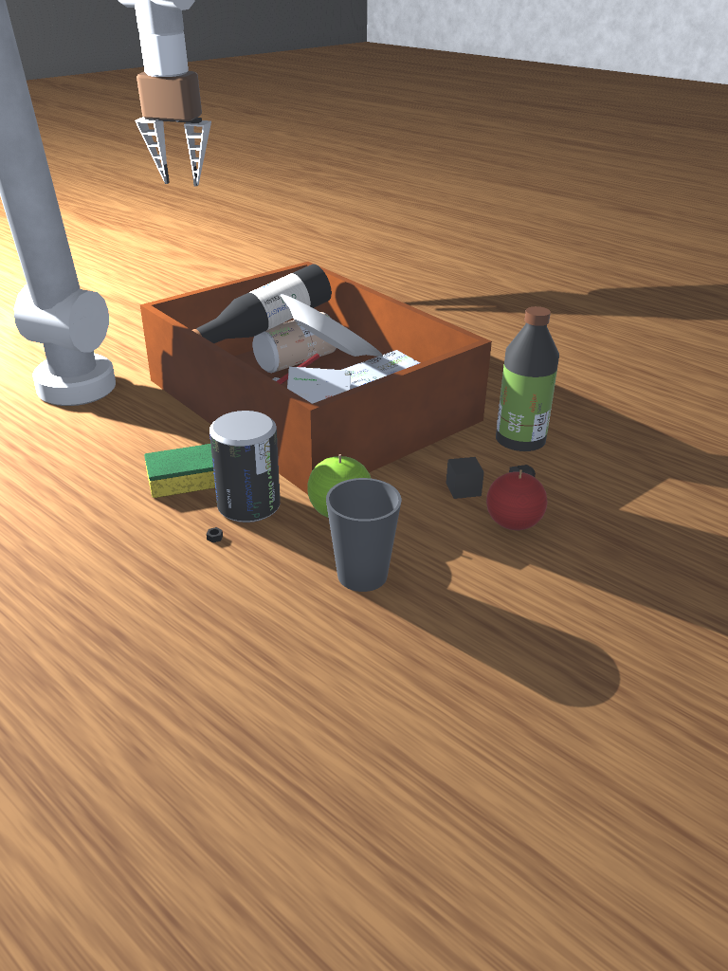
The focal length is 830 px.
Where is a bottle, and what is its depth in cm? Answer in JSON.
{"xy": [268, 305], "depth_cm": 120.1}
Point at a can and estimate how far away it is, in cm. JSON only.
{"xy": [287, 346], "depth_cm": 124.0}
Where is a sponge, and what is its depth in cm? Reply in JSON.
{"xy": [180, 470], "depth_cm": 98.9}
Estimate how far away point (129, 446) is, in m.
1.093
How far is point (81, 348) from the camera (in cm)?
114.3
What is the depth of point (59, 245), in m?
1.080
